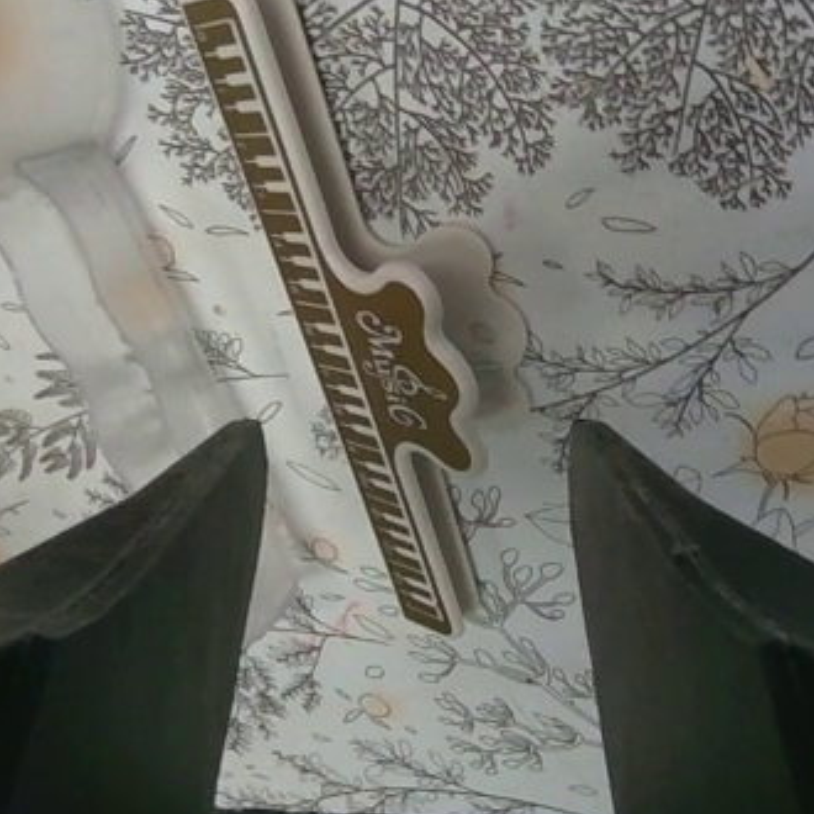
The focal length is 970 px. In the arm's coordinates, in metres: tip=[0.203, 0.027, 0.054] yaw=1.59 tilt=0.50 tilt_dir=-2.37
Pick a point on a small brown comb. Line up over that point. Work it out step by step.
Small brown comb: pixel (351, 351)
Spot straight below the gripper: (474, 356)
Gap right in the image ≈ -0.027 m
Gap up in the image ≈ -0.008 m
Image right, in the arm's axes = (cos(yaw), sin(yaw)) = (cos(1.59), sin(1.59)) = (-0.019, 1.000)
Image up, in the arm's axes = (-sin(yaw), cos(yaw)) = (-1.000, -0.019)
Move = gap right · image right + gap up · image up = -0.027 · (-0.019, 1.000) + (-0.008) · (-1.000, -0.019) = (0.009, -0.027) m
Target = tip + move = (0.203, 0.027) + (0.009, -0.027) = (0.212, 0.000) m
Distance to move = √(0.009² + (-0.027)²) = 0.028 m
Lined up to begin with (within 0.02 m)? 0.028 ≥ 0.02, so no
